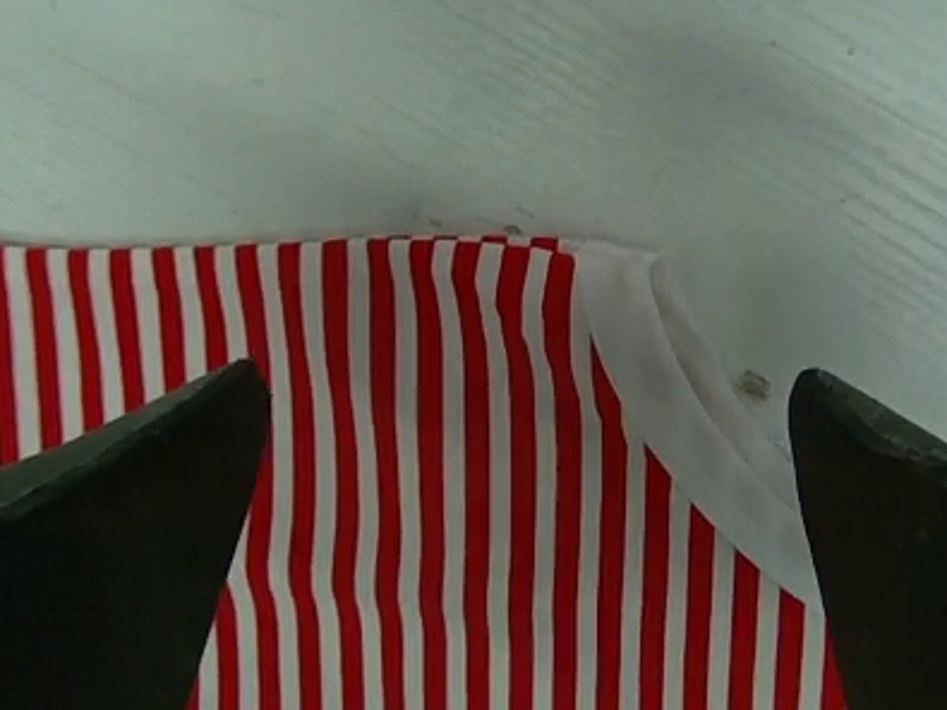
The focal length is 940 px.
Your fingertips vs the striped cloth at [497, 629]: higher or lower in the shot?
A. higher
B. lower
A. higher
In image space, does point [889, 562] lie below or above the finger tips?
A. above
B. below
B. below
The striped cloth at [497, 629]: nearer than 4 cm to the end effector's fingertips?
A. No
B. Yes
A. No
